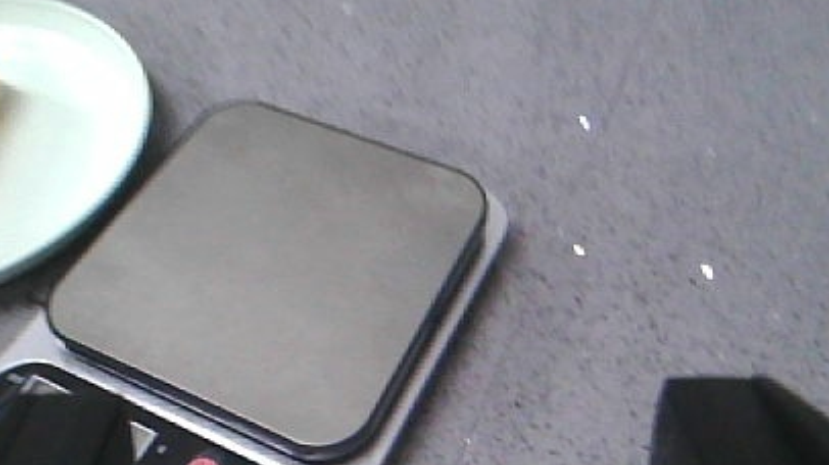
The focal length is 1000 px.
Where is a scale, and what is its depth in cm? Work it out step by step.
Location: (274, 296)
Endpoints: (83, 257), (399, 431)
Size in the image = sqrt((399 - 83)^2 + (431 - 257)^2) = 361 px
Real size: about 14.1 cm
Distance from the camera = focal length * real size / size in the image = 1000 * 14.1 / 361 = 39.1 cm
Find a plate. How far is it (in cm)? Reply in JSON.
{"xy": [60, 147], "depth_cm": 47.8}
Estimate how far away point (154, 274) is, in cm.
39.0
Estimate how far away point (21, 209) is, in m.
0.45
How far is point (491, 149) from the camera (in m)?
0.48
